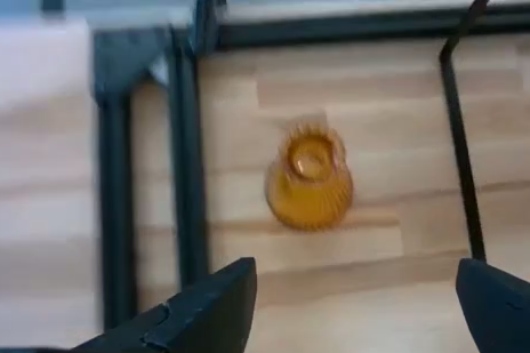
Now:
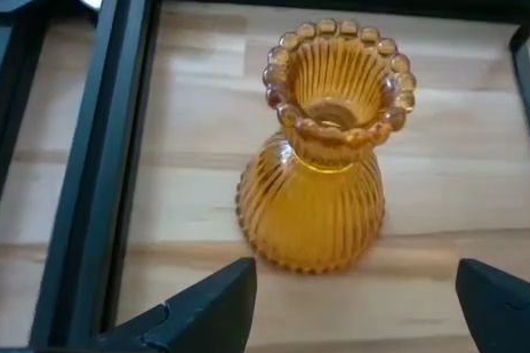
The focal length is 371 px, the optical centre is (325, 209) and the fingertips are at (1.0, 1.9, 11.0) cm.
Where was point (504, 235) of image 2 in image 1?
[428, 197]
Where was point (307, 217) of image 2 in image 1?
[306, 204]
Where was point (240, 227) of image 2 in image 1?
[270, 207]
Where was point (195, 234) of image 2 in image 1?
[246, 214]
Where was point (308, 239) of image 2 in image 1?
[308, 215]
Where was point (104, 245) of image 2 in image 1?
[200, 226]
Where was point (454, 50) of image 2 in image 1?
[399, 68]
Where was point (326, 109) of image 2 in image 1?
[308, 158]
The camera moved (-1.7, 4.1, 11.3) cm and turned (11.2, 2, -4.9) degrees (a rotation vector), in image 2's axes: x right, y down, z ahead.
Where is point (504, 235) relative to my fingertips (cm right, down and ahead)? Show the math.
In image 1: (428, 197)
Lens distortion: small
Without the rotation = (428, 197) rotated by (-11.2, -2, 4.9) degrees = (413, 278)
Disparity in x = 413 - 504 = -91 px
Pixels from centre = 413 - 325 = 88 px
Depth = (focal length * move right - pixels from centre * move ahead) / disparity = (371 * (-1.7) - 88 * 11.3) / (-91) = (-630.7 - 994.4) / (-91) = -1625.1 / (-91) = 17.9 cm
Right of the camera = (x - centre x) * depth / focal length = (504 - 325) * 17.9 / 371 = 8.6 cm
Down from the camera = (y - centre y) * depth / focal length = (235 - 209) * 17.9 / 371 = 1.3 cm
From the fingertips = (right, down, depth) - fingertips = (8.6, 1.3, 17.9) - (1.0, 1.9, 11.0) = (7.6, -0.6, 6.9) cm
If I closed now, would that point be between the fingertips? no
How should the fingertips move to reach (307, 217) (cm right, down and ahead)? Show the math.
In image 1: (306, 204)
Lens distortion: small
Without the rotation = (306, 204) rotated by (-11.2, -2, 4.9) degrees = (290, 275)
Disparity in y = 275 - 217 = 58 px
Pixels from centre = 275 - 209 = 66 px
Depth = (focal length * move down - pixels from centre * move ahead) / disparity = (371 * 4.1 - 66 * 11.3) / 58 = (1521.1 - 745.8) / 58 = 775.3 / 58 = 13.4 cm
Right of the camera = (x - centre x) * depth / focal length = (307 - 325) * 13.4 / 371 = -0.7 cm
Down from the camera = (y - centre y) * depth / focal length = (217 - 209) * 13.4 / 371 = 0.3 cm
From the fingertips = (right, down, depth) - fingertips = (-0.7, 0.3, 13.4) - (1.0, 1.9, 11.0) = (-1.7, -1.6, 2.4) cm
If I closed now, would that point be between the fingertips? no
